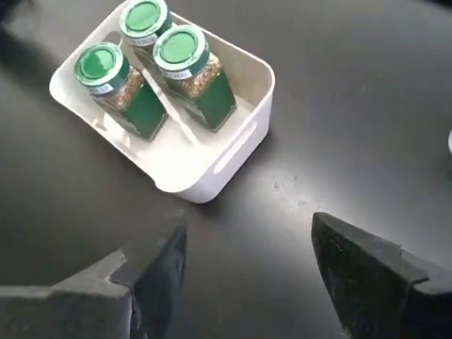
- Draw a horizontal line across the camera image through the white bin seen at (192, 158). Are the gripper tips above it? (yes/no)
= no
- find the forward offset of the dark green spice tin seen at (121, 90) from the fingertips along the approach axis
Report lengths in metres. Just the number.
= 0.183
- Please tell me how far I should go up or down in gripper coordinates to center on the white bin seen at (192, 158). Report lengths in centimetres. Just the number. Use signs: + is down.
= 5.0
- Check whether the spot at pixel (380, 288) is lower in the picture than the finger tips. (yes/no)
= yes
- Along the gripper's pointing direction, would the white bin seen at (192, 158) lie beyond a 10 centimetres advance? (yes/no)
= yes
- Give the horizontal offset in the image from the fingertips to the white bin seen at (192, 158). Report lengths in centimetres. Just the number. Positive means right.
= -4.2
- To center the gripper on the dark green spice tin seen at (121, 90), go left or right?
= left
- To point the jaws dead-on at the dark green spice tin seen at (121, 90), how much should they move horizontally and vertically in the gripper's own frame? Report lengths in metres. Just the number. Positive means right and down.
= -0.100, -0.027
